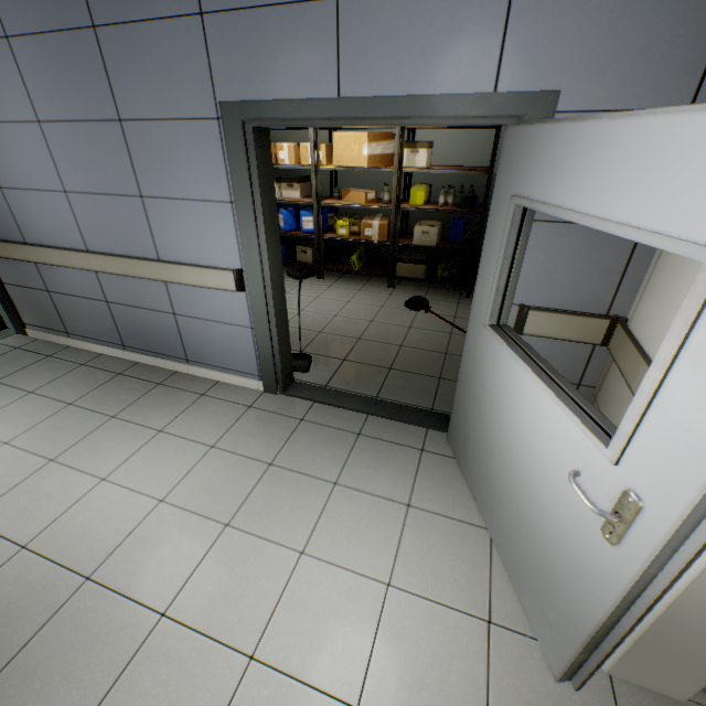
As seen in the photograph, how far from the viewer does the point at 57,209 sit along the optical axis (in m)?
3.05

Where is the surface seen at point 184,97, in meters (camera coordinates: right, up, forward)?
(-1.06, 1.61, 2.23)

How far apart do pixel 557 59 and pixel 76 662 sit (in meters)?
3.44

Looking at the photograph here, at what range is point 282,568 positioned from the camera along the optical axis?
1.91 m

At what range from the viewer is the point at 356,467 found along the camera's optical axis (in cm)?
251

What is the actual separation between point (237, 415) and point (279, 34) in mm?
2553

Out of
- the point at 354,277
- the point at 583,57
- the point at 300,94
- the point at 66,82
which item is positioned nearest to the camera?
the point at 583,57

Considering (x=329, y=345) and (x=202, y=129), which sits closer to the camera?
(x=202, y=129)

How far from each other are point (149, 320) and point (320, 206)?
10.2 feet

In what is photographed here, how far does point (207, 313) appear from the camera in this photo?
3062 mm

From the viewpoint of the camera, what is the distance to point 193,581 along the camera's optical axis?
185 centimetres

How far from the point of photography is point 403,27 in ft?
5.61

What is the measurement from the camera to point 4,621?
1.70m

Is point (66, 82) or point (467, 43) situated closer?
point (467, 43)

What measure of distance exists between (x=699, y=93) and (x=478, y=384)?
160cm

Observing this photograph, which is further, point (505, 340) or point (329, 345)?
point (329, 345)

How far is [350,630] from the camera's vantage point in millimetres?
1672

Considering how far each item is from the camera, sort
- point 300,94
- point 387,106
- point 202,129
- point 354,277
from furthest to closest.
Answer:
1. point 354,277
2. point 202,129
3. point 300,94
4. point 387,106

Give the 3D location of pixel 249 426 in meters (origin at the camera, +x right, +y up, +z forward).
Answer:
(-0.84, -0.60, 2.87)

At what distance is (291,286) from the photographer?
565 centimetres

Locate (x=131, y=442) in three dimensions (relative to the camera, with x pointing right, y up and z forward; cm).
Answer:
(-169, -69, 271)

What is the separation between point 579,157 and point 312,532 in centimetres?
220

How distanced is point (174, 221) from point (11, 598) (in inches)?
96.8
